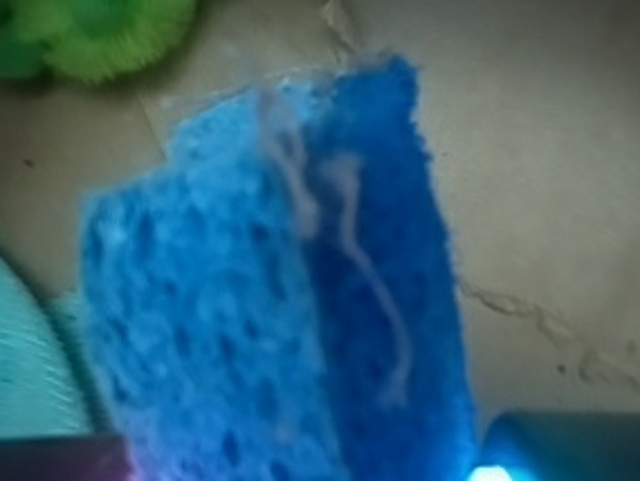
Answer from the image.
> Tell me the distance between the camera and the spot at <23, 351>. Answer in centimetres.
about 16.7 centimeters
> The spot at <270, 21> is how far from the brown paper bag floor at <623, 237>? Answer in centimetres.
about 9.6 centimeters
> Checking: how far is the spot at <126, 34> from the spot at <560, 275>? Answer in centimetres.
about 11.2 centimeters
